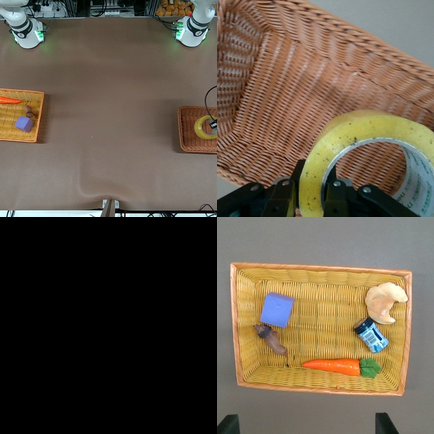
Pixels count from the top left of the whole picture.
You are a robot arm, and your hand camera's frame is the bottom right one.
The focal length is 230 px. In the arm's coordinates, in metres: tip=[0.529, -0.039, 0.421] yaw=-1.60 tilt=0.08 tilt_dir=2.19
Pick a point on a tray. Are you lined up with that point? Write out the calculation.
Tray: at (322, 268)
Spot straight below the gripper: (327, 329)
Gap right in the picture ≈ -0.008 m
Gap up in the picture ≈ 0.141 m
Picture right, in the arm's axes = (cos(yaw), sin(yaw)) = (cos(-1.60), sin(-1.60)) = (-0.029, -1.000)
Picture up, in the arm's axes = (-sin(yaw), cos(yaw)) = (1.000, -0.029)
Move = gap right · picture right + gap up · picture up = -0.008 · (-0.029, -1.000) + 0.141 · (1.000, -0.029) = (0.141, 0.004) m
New position = tip + move = (0.529, -0.039) + (0.141, 0.004) = (0.670, -0.035) m
Distance to move = √(0.141² + 0.004²) = 0.141 m
Lined up (within 0.02 m)? 0.141 ≥ 0.02, so no
